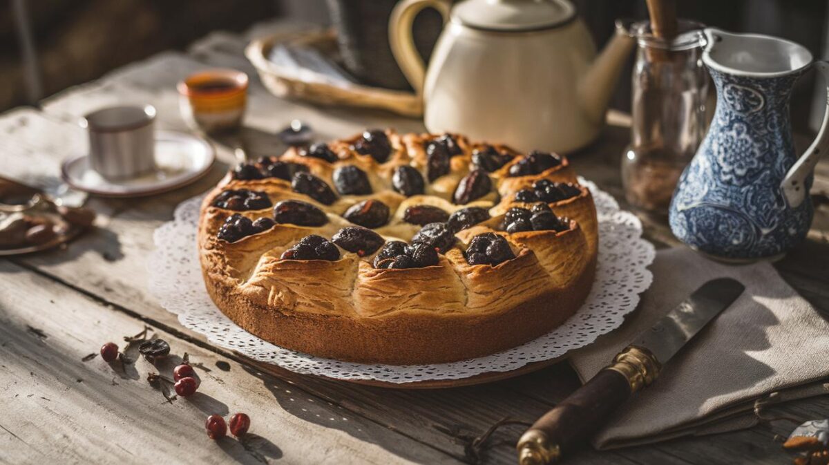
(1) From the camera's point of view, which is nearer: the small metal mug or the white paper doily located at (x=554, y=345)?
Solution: The white paper doily
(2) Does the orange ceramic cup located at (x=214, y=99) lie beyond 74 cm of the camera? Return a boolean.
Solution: True
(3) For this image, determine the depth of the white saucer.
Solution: Approx. 110.9 cm
